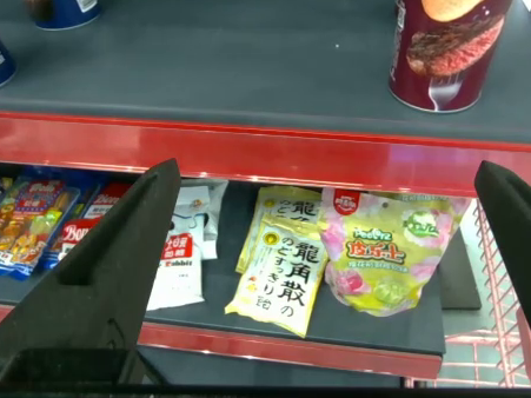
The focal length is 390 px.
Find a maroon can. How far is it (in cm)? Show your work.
Position in the image: (453, 5)
Edges: (396, 35), (494, 44)
Span in the image = sqrt((494 - 396)^2 + (44 - 35)^2) = 98 px
Real span ≈ 5.9 cm
Distance from the camera = focal length * real span / span in the image = 390 * 5.9 / 98 = 23.5 cm
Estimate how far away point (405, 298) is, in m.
0.562
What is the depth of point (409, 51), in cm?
24.5
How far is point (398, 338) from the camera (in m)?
0.570
